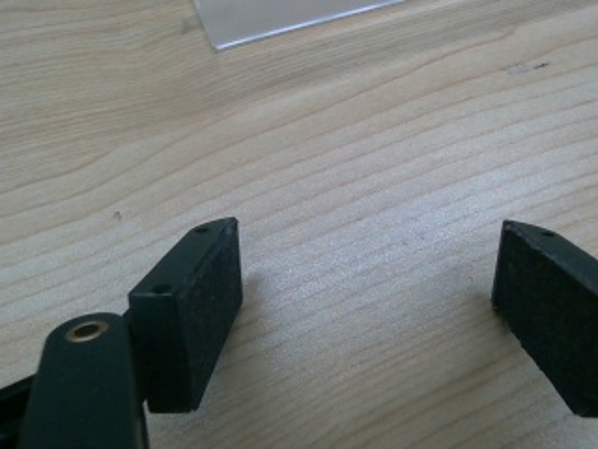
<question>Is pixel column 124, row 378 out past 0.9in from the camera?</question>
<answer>yes</answer>
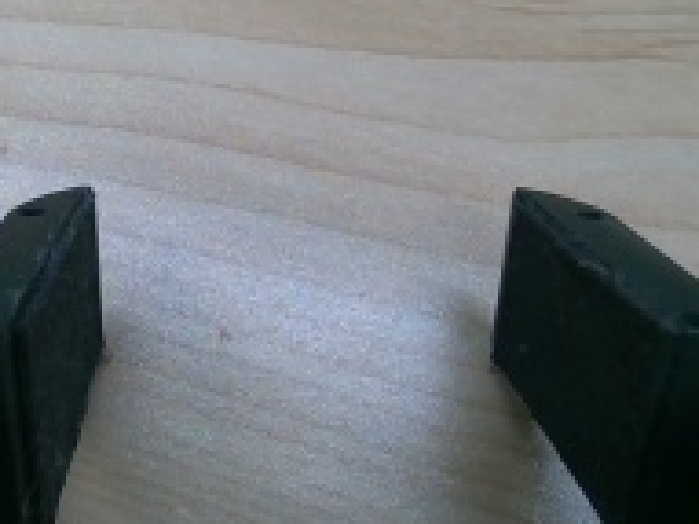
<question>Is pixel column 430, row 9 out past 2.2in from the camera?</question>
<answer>yes</answer>
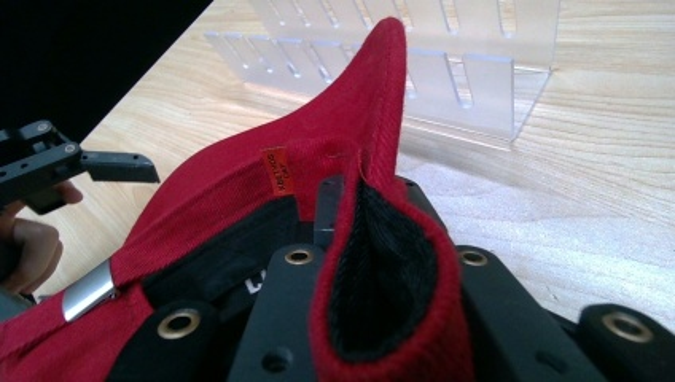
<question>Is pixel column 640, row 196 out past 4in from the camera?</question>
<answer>yes</answer>
